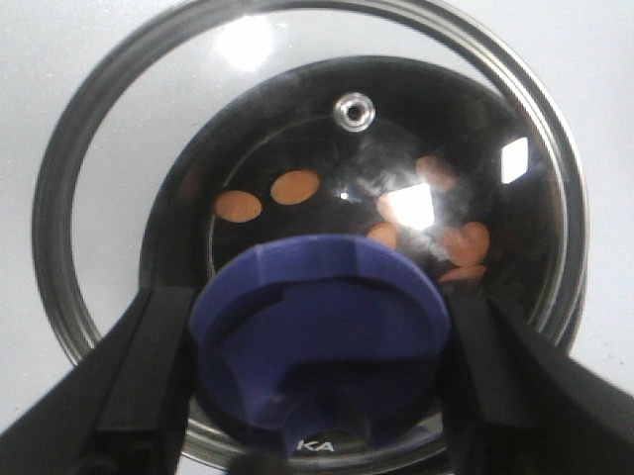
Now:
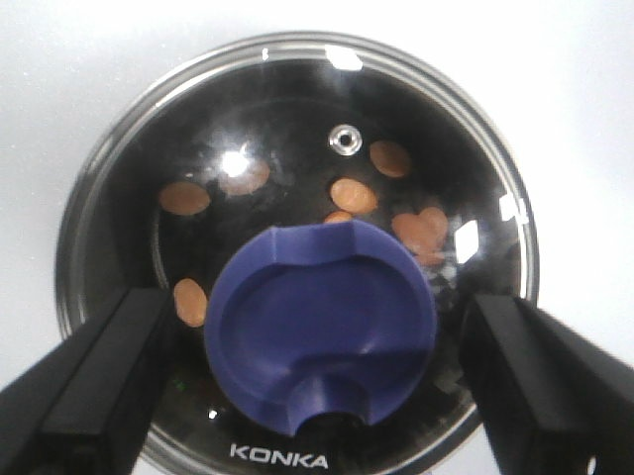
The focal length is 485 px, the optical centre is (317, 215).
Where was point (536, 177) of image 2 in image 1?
hidden
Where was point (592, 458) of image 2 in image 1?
on the gripper
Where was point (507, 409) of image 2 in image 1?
on the gripper
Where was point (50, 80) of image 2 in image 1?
hidden
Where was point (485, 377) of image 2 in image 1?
on the gripper
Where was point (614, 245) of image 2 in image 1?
out of view
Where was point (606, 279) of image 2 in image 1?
out of view
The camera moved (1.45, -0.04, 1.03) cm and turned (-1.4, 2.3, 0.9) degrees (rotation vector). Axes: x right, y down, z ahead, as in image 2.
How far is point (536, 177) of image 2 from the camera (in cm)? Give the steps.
In image 1: hidden, so can't triangulate
Depth by eye ≈ 27.5 cm
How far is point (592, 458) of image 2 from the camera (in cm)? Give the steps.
In image 1: it moves with the camera, so can't triangulate
Depth by eye ≈ 7.3 cm
